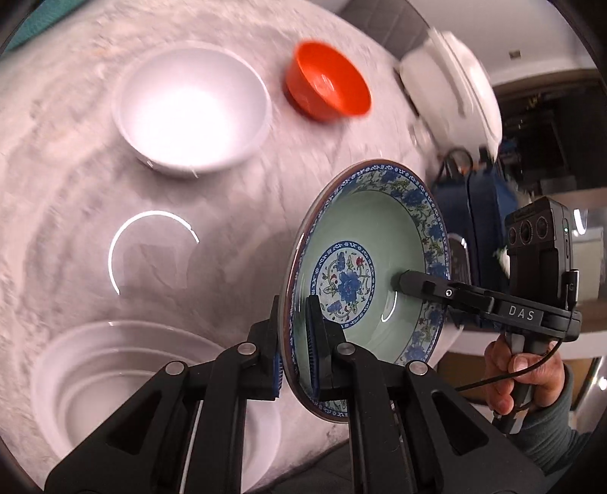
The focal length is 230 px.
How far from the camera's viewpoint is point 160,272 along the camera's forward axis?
154 millimetres

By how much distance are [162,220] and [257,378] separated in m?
0.14

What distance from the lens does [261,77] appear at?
214 mm

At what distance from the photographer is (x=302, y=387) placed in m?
0.09

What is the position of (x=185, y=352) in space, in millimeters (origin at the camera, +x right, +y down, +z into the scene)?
(-78, 75, 138)

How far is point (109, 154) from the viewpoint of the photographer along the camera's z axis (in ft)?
0.42

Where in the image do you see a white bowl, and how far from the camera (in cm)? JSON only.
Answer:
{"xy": [192, 108], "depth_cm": 16.7}

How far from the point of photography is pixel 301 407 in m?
0.22

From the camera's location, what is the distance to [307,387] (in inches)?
3.57

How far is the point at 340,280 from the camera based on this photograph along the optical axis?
0.15 m

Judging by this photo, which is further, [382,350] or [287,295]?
[382,350]

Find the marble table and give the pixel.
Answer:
[57, 190]

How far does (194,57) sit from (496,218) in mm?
421

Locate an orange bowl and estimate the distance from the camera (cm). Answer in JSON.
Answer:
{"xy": [328, 82], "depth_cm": 25.4}

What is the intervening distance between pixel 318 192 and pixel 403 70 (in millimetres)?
423

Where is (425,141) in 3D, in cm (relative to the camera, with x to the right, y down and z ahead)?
(27.3, -21.8, 40.9)

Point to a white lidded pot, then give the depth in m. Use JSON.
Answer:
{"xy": [452, 87], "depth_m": 0.311}

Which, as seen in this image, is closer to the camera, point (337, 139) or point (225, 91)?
point (225, 91)

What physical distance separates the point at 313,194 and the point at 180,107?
159mm

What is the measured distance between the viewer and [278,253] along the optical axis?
215 mm

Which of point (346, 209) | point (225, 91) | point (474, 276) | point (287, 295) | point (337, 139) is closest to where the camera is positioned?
point (287, 295)
